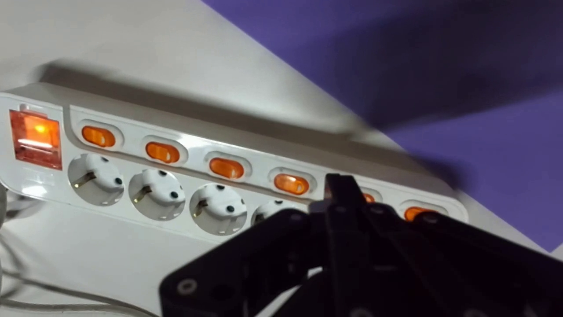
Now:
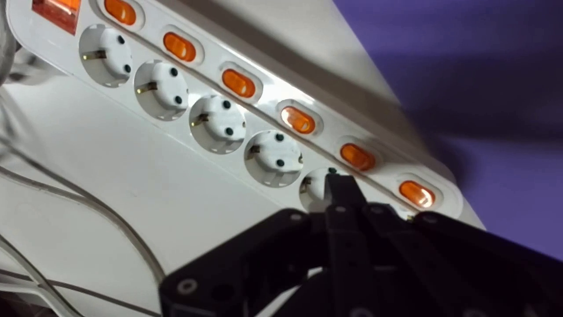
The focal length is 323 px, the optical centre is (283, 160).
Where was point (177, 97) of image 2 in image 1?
[172, 193]
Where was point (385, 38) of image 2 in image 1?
[346, 84]
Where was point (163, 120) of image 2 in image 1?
[166, 220]
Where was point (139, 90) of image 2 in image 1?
[136, 200]
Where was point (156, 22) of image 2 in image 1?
[135, 137]
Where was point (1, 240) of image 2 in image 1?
out of view
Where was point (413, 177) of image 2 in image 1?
[414, 203]
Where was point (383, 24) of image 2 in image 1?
[340, 74]
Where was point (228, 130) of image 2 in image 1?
[228, 208]
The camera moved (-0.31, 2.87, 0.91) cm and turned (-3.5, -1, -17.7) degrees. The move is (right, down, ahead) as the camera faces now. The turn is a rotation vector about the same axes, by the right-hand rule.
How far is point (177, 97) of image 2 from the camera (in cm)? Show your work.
Same point in image 1: (172, 193)
Lens distortion: small
Without the rotation = (172, 193) rotated by (3.5, 1, 17.7) degrees = (177, 139)
Shift in y = 139 − 97 = 42 px
Pixels from centre = 139 − 160 = -21 px
Depth = (focal length × move down − pixels from centre × move ahead) ÷ shift = (323 × 2.87 − (-21) × 0.91) ÷ 42 = (927.01 − (-19.11)) ÷ 42 = 946.12 ÷ 42 = 22.5 cm
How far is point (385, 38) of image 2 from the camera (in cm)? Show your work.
Same point in image 1: (346, 84)
Lens distortion: small
Without the rotation = (346, 84) rotated by (3.5, 1, 17.7) degrees = (376, 87)
Shift in y = 87 − 38 = 49 px
Pixels from centre = 87 − 160 = -73 px
Depth = (focal length × move down − pixels from centre × move ahead) ÷ shift = (323 × 2.87 − (-73) × 0.91) ÷ 49 = (927.01 − (-66.43)) ÷ 49 = 993.44 ÷ 49 = 20.3 cm
